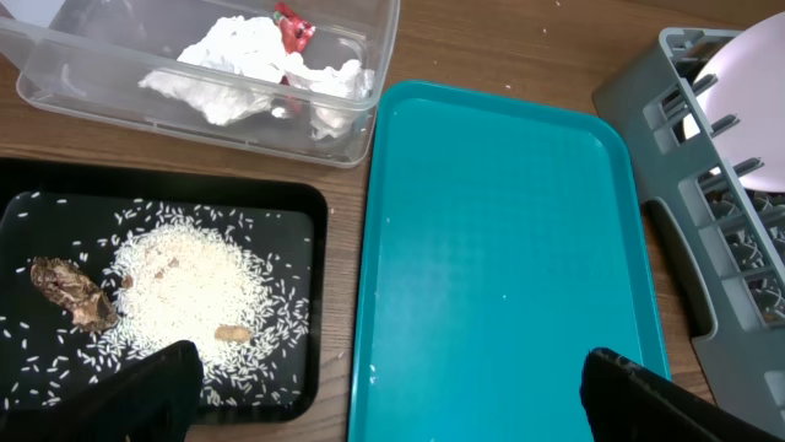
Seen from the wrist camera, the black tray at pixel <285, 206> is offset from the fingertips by 4 inches left.
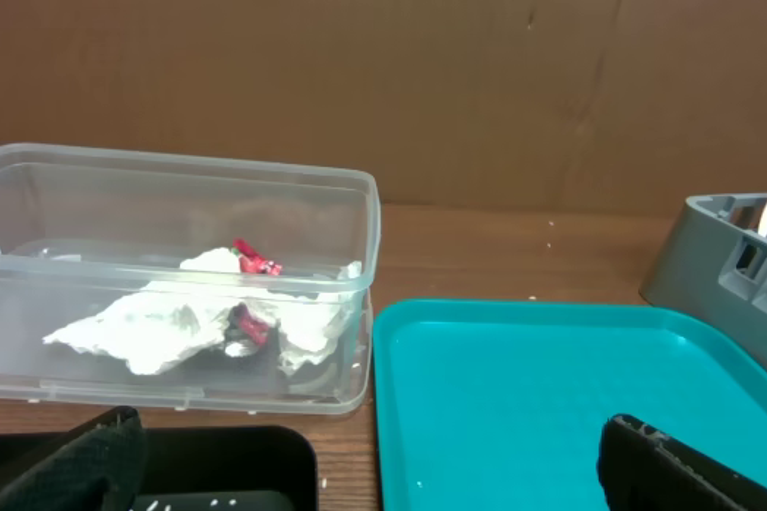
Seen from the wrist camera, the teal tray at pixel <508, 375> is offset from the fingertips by 4 inches right.
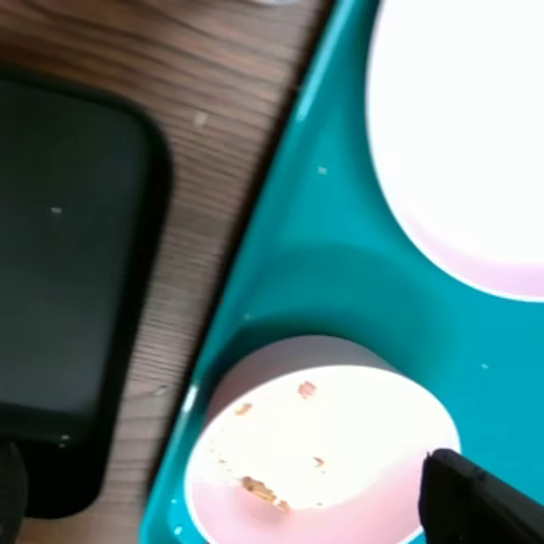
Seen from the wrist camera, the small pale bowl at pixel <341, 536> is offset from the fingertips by 2 inches right.
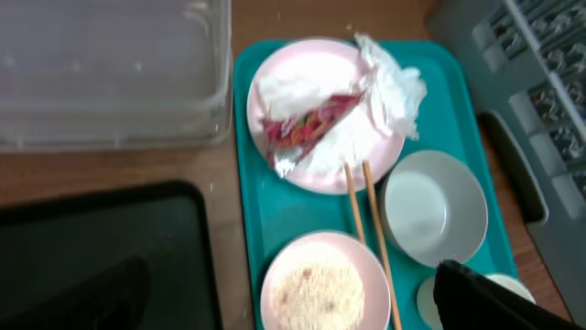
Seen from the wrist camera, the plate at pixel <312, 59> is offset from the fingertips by 1 inch right.
